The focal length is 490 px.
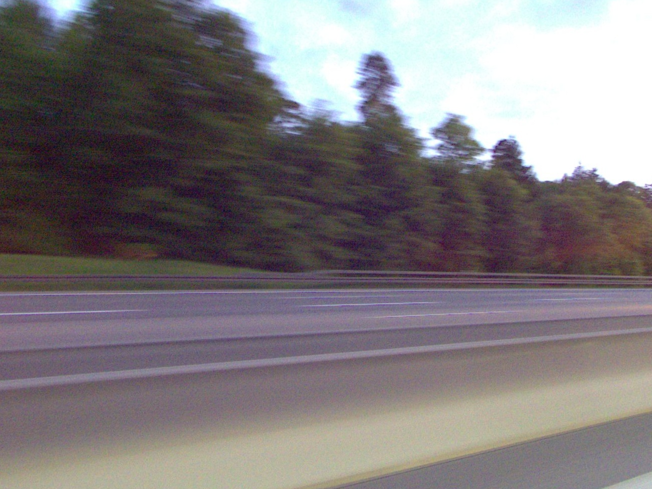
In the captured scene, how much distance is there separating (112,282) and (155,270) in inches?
176

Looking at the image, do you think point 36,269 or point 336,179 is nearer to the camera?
point 36,269

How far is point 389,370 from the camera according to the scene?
12.0ft

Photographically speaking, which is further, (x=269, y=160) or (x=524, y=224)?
(x=524, y=224)

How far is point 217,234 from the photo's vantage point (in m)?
34.8

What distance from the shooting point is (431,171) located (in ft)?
178

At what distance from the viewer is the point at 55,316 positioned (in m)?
12.9

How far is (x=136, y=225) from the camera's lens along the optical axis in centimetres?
3341

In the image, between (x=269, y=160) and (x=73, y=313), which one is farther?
(x=269, y=160)

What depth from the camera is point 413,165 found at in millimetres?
46520

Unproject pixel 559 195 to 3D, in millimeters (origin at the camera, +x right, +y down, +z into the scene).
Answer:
(29619, -5990, 61755)

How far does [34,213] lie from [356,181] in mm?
25411

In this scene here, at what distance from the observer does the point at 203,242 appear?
3438cm

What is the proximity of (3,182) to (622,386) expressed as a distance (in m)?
35.4

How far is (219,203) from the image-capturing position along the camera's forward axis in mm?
36334

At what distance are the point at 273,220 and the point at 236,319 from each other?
22144 mm

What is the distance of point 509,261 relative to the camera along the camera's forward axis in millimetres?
54846

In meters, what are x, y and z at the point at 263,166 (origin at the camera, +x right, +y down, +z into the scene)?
(-4.49, -5.40, 36.39)

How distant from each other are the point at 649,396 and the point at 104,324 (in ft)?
34.8

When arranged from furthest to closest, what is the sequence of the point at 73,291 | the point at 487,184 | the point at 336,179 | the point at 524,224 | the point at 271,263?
1. the point at 487,184
2. the point at 524,224
3. the point at 336,179
4. the point at 271,263
5. the point at 73,291

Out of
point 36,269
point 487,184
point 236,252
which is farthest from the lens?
point 487,184

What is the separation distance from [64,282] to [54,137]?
13.8m

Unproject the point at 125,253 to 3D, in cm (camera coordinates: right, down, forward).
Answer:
(-1353, 58, 3428)
